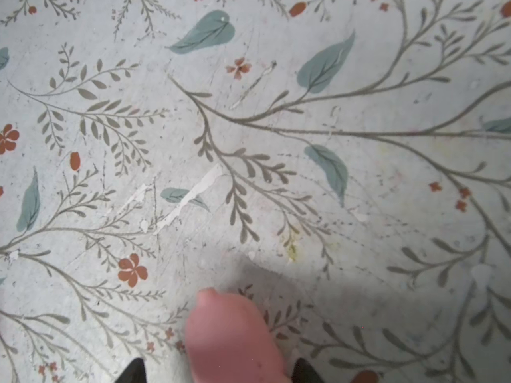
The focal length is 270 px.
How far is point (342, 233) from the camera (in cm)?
10.8
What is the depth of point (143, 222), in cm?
12.5
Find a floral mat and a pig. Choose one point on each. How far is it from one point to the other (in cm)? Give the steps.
Floral mat: at (347, 153), depth ≈ 11.2 cm
Pig: at (236, 360), depth ≈ 8.6 cm
Difference across the image ≈ 8.4 cm
Depth difference = 11.2 − 8.6 = 2.6 cm
Total distance = √(difference across the image² + depth difference²) = √(8.4² + 2.6²) = 8.8 cm
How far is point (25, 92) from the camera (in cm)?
15.2
